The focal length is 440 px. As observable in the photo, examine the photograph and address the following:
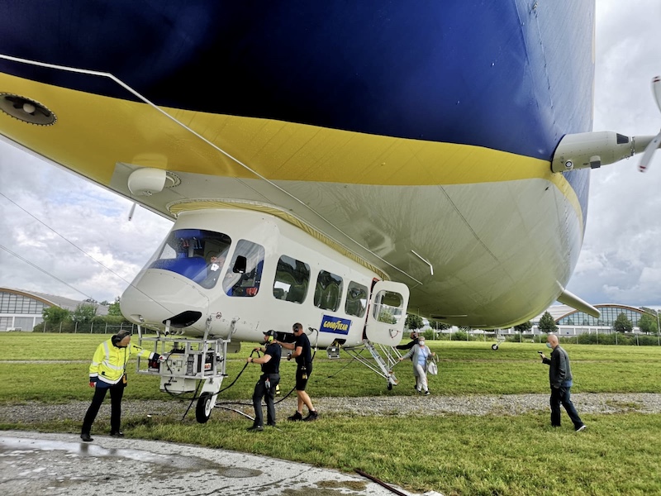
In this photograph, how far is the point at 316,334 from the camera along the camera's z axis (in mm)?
7590

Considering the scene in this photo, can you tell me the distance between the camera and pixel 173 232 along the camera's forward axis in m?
6.58

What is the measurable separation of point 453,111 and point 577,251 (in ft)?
41.7

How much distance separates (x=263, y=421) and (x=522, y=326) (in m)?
60.6

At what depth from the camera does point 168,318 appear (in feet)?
18.7

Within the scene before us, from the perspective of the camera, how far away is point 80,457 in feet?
16.2

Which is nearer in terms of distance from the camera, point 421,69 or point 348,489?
point 348,489

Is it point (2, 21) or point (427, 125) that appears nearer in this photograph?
point (2, 21)

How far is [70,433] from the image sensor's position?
6.21 meters

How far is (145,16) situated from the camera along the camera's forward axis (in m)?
3.88

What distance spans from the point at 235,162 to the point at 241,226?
1.17 metres

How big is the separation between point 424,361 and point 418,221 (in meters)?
5.43

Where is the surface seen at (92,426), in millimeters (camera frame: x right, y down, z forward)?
(-3556, 2669, 6555)

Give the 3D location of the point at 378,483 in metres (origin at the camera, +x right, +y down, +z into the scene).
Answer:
(0.47, 2.27, 4.24)

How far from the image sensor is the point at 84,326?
40.7 m

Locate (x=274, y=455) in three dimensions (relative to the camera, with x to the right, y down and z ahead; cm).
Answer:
(-66, 243, 517)

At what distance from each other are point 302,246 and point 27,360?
1795 cm

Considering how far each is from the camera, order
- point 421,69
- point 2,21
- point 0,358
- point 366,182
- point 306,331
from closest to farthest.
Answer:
point 2,21
point 421,69
point 366,182
point 306,331
point 0,358

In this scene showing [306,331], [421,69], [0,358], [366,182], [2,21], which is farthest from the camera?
[0,358]

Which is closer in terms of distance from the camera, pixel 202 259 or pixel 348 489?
pixel 348 489

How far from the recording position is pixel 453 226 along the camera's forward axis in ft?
25.3

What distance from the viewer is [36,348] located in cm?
2642

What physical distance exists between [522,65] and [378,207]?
2.87 meters
